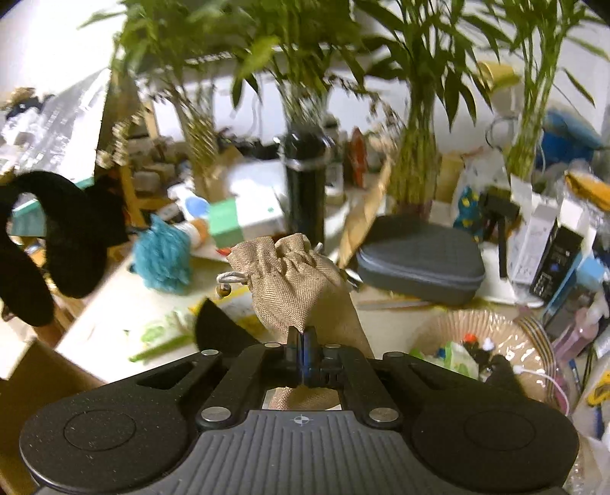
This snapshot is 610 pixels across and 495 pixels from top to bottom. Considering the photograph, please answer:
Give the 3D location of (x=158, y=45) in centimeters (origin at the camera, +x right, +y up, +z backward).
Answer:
(-28.6, 43.7, -39.1)

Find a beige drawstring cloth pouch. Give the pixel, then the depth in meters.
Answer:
(293, 277), 0.153 meters

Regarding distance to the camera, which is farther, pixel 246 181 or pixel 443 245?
pixel 246 181

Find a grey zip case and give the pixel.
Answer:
(419, 259)

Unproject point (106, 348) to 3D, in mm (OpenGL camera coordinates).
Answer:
(-333, -142, -390)

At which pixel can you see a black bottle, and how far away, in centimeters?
(307, 190), 41.9 centimeters

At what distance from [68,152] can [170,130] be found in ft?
2.195

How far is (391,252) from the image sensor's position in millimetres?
416

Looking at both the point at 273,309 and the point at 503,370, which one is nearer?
the point at 273,309

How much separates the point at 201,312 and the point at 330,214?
0.395 meters

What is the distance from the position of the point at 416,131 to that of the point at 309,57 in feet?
0.787

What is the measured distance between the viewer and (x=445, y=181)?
652 millimetres

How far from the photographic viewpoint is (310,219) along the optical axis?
17.96 inches

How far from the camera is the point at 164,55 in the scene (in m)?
0.410

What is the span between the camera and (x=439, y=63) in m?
0.347

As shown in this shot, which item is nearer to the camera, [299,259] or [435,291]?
[299,259]

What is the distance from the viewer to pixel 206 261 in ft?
1.759

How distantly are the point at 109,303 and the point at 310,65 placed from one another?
1.849 ft

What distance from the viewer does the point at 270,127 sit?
1.046 meters

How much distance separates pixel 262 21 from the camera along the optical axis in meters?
0.354
